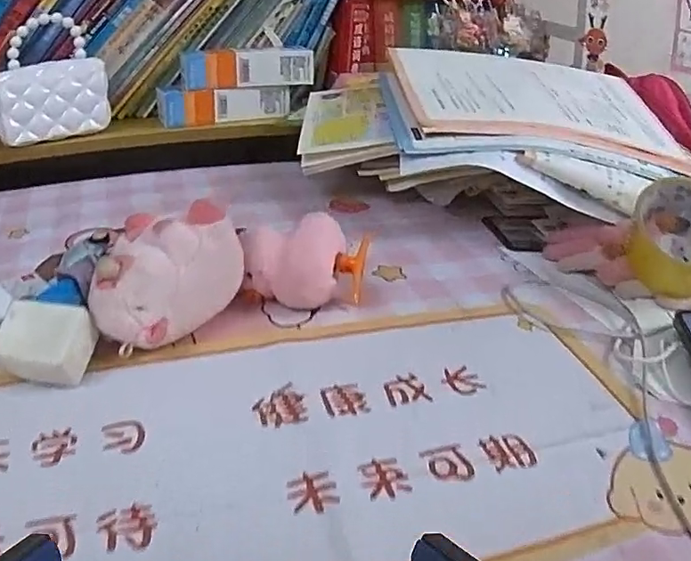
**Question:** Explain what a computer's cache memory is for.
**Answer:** It keeps frequently used data close at hand so the processor can get to it faster.

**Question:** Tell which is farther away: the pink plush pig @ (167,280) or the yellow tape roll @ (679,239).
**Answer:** The yellow tape roll.

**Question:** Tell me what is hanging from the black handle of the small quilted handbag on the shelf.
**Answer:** The small quilted bag's handle is made of white beads, not black, and nothing is seen hanging from it.

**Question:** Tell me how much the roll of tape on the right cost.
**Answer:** Can't tell from the photo

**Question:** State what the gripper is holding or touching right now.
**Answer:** Nothing that can be seen

